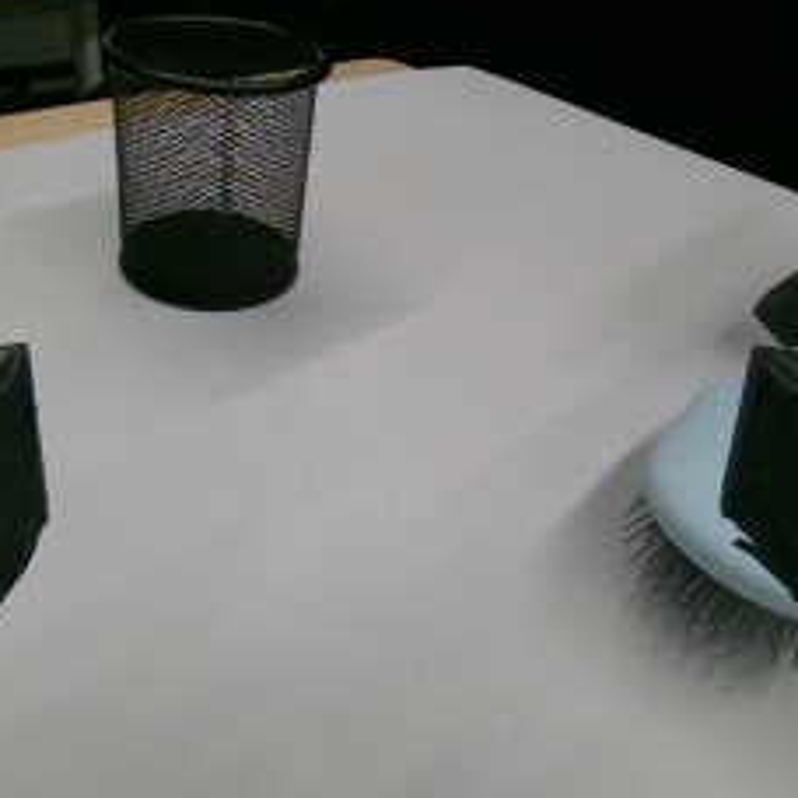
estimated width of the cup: 75 mm
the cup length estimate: 127 mm
